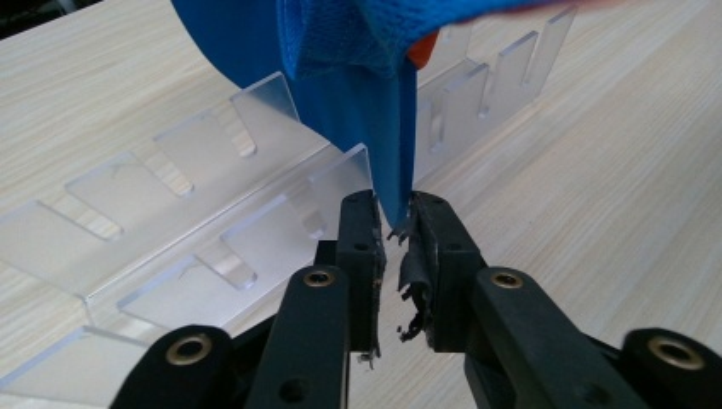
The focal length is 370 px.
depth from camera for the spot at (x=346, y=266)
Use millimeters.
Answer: Roughly 80 millimeters.
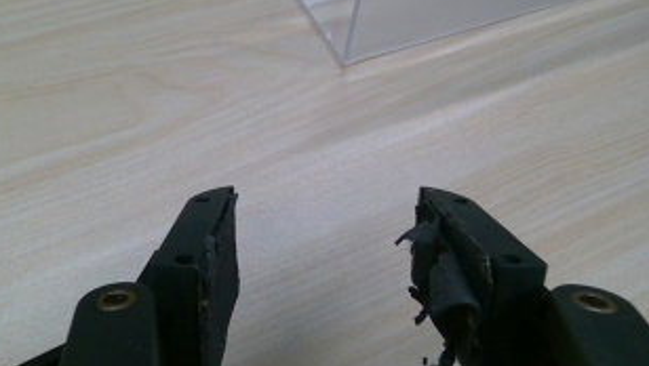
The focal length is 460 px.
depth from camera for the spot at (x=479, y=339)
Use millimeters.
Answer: Roughly 78 millimeters.
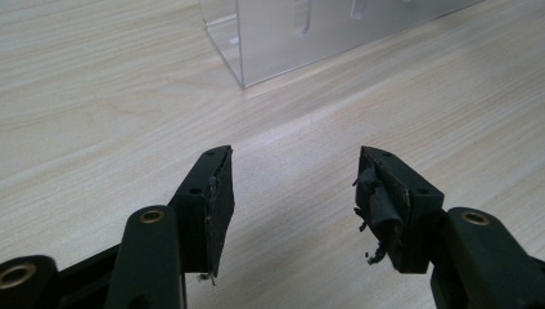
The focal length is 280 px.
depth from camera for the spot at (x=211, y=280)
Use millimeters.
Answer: Roughly 118 millimeters.
